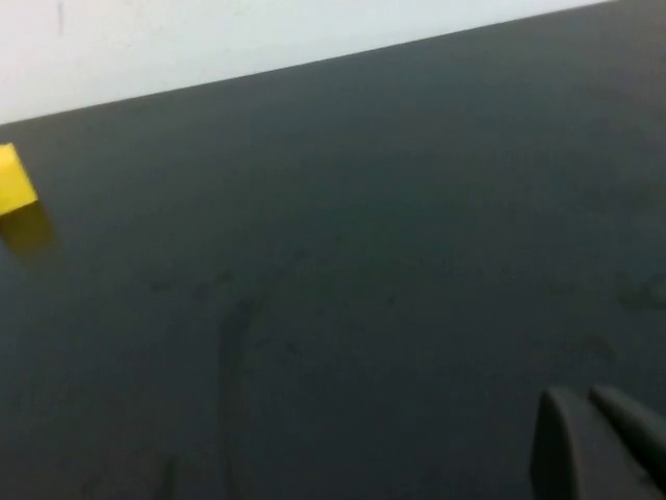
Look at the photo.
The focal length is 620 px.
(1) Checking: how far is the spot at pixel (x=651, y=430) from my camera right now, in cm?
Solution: 9.4 centimetres.
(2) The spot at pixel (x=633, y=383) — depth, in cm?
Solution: 27.9 centimetres.
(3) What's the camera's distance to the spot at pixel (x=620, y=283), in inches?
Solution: 12.8 inches.
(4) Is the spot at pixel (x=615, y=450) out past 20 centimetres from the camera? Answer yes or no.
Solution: No.
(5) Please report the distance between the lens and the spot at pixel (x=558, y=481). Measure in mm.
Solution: 98 millimetres.
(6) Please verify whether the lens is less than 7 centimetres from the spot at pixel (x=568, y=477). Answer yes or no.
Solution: No.
